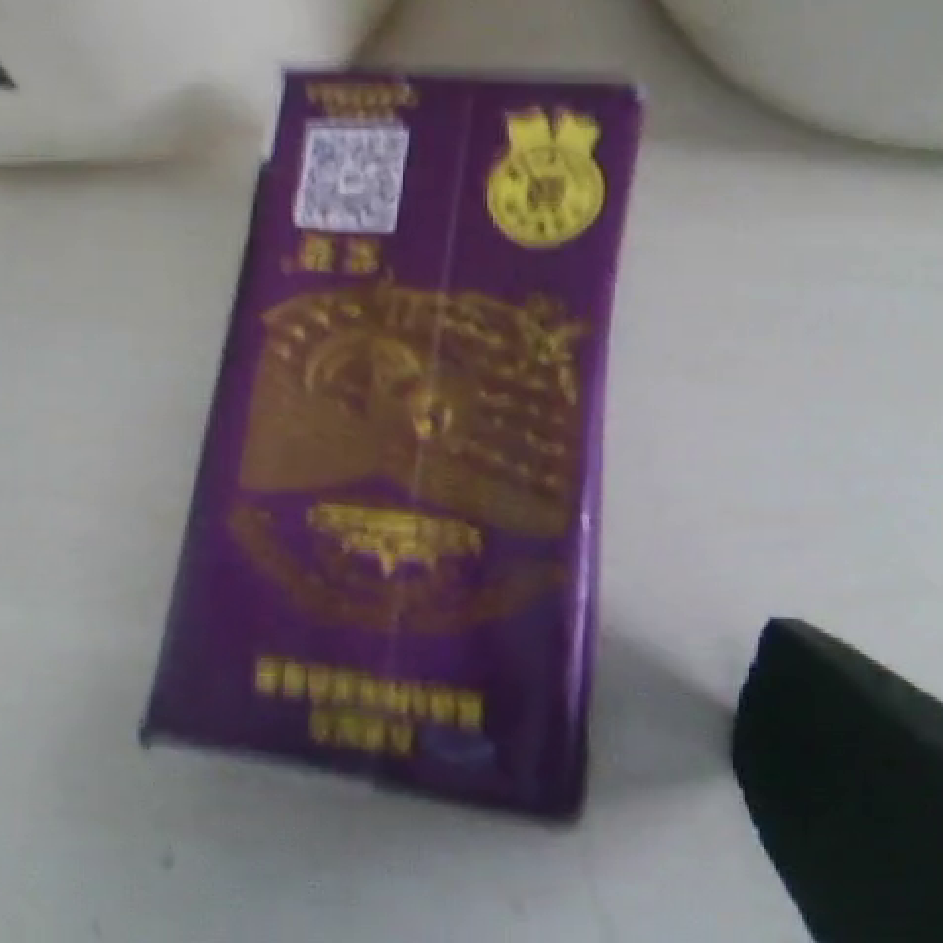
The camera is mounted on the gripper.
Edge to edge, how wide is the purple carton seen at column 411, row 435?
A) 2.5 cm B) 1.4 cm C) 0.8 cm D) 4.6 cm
D
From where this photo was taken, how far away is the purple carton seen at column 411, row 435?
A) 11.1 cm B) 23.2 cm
A
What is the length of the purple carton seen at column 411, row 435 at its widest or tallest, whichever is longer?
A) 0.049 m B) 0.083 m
B
